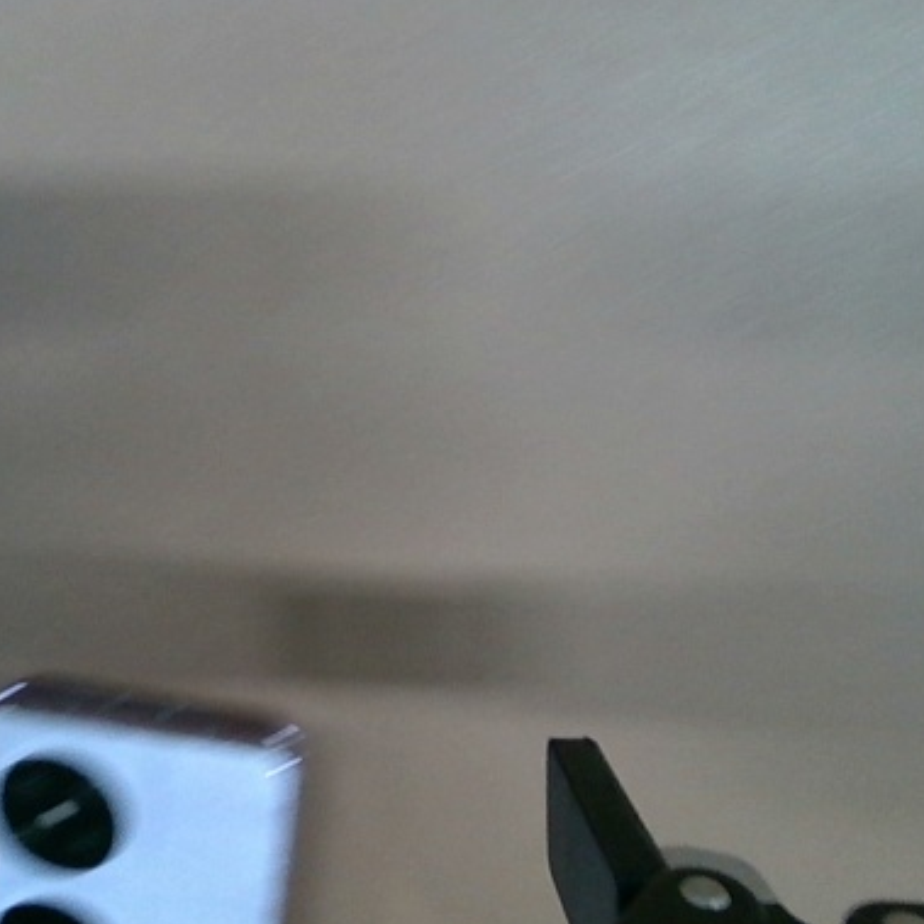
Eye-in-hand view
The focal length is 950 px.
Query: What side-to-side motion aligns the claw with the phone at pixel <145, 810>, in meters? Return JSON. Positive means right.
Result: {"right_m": -0.03}
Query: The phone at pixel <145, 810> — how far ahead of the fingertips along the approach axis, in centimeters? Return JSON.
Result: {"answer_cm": 5}
